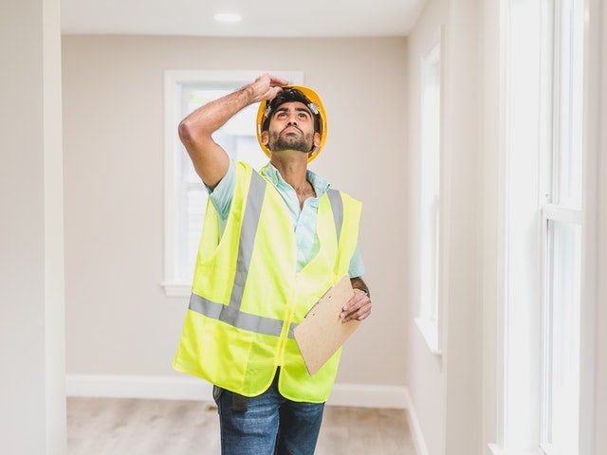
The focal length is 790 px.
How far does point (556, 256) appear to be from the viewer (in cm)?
225

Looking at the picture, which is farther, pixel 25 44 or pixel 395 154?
pixel 395 154

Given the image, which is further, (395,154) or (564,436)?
(395,154)

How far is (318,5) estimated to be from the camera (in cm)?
429

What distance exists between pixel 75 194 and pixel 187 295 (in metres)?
1.04

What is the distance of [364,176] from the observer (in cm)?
533

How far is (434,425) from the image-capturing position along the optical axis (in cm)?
379

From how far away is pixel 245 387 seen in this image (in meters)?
2.11

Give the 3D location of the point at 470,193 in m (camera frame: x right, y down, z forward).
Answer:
(0.60, -0.12, 2.84)

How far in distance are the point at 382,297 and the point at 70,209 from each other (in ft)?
7.30

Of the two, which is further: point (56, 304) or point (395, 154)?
point (395, 154)

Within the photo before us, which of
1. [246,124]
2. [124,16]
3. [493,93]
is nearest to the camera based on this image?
[493,93]

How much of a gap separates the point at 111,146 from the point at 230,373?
3.63 metres

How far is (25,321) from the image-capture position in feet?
8.61

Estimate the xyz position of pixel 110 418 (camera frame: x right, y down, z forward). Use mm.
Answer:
(-1214, 1202, 4988)

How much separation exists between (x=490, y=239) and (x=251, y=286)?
88cm

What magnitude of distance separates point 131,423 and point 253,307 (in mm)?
3091

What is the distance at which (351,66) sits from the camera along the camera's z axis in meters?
5.30

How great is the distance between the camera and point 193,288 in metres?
2.16

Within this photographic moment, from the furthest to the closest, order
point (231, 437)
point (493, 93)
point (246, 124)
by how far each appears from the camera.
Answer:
point (246, 124), point (493, 93), point (231, 437)

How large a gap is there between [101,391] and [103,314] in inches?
21.0

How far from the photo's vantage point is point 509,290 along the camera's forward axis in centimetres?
236

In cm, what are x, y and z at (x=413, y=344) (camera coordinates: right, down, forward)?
(68, 73, 492)
